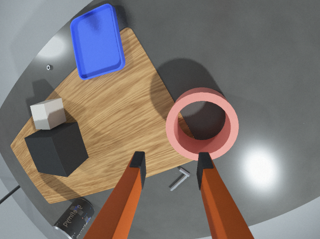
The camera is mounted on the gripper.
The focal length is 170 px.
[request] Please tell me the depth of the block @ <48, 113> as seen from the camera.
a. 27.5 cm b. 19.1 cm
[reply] a.
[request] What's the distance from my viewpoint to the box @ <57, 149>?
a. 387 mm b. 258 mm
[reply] b.
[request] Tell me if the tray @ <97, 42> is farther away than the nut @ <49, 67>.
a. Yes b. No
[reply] b.
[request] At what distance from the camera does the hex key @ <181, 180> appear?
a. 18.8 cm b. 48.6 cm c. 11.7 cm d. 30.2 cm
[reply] d.
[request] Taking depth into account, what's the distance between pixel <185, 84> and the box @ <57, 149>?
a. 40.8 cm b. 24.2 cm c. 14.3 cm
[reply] b.
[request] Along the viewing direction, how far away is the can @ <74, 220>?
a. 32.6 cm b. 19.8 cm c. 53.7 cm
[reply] a.
